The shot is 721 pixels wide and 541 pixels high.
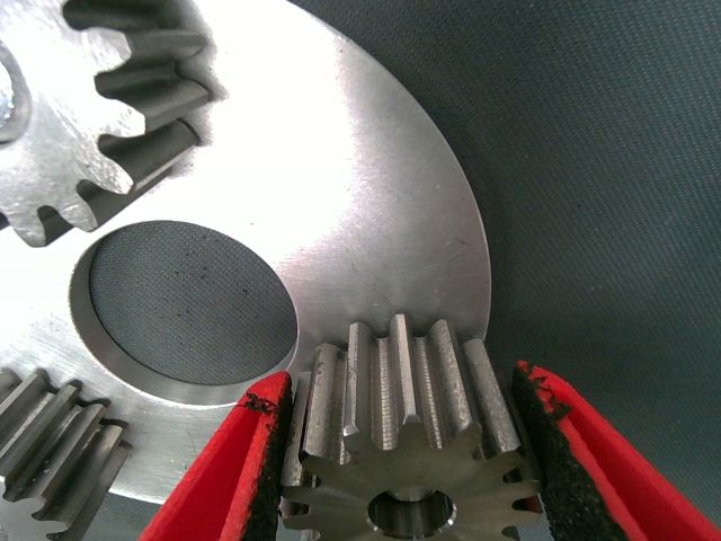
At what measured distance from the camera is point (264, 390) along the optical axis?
8.2cm

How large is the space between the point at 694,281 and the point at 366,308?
78 mm

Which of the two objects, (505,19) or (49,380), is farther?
(49,380)

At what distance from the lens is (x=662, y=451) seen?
125 millimetres

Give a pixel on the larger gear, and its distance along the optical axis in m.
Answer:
[404, 450], 0.071 m

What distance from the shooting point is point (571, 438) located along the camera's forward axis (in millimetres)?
69

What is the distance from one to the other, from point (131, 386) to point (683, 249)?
0.135 metres

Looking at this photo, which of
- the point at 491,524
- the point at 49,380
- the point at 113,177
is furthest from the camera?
the point at 49,380

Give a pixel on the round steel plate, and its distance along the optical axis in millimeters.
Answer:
(371, 203), 85 millimeters

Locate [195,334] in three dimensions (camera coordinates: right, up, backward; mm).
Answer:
(-42, -17, -106)

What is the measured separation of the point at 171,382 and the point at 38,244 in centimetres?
5.9

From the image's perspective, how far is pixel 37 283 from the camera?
0.301 feet

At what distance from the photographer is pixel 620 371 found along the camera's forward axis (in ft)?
0.369

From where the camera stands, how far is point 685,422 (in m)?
0.121

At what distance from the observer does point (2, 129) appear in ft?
0.188

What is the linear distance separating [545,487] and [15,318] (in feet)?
0.377

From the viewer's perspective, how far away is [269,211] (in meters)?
0.086

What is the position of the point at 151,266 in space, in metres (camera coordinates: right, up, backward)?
(-0.049, -0.001, -0.097)

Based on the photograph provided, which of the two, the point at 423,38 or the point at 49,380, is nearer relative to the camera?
the point at 423,38
